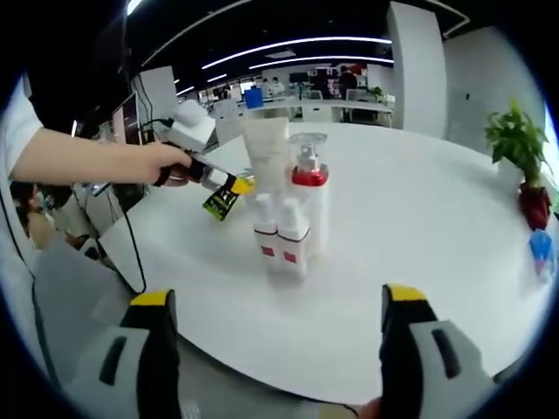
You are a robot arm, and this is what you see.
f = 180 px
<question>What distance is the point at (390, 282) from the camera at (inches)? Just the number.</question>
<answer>7.7</answer>
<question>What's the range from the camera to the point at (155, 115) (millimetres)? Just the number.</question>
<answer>3191</answer>
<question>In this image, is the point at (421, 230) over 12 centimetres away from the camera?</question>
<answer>yes</answer>
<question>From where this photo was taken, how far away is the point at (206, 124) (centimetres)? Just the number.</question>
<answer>25.0</answer>
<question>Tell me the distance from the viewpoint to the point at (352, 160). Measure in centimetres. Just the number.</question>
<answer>51.1</answer>
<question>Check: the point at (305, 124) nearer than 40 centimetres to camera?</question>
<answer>no</answer>
